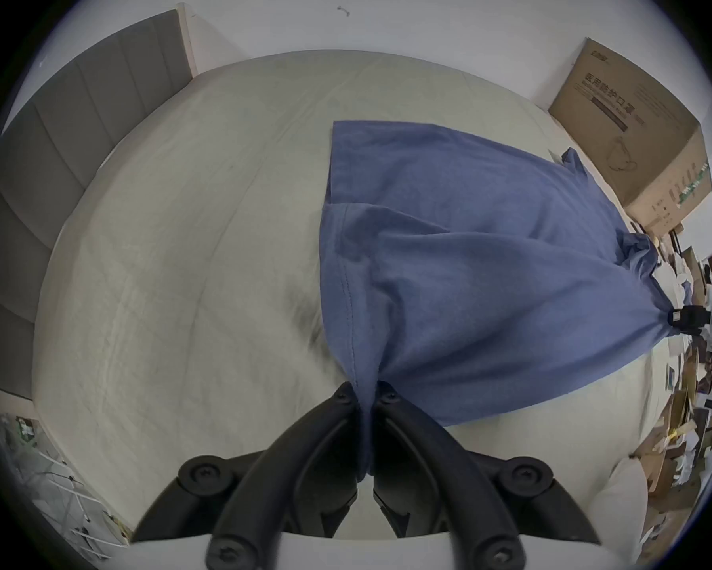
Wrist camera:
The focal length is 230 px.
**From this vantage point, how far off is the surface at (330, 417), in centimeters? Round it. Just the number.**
7

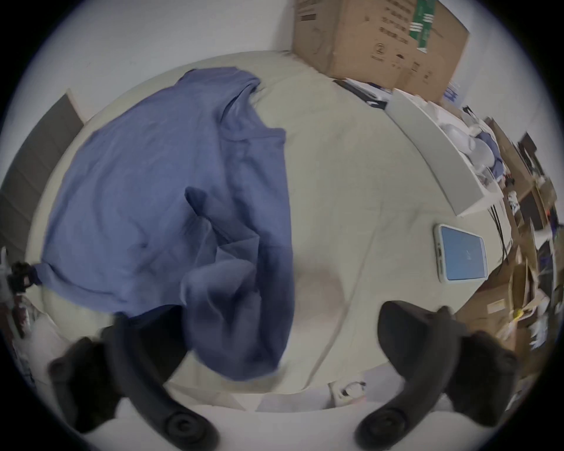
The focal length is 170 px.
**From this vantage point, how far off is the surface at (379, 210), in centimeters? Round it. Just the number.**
16

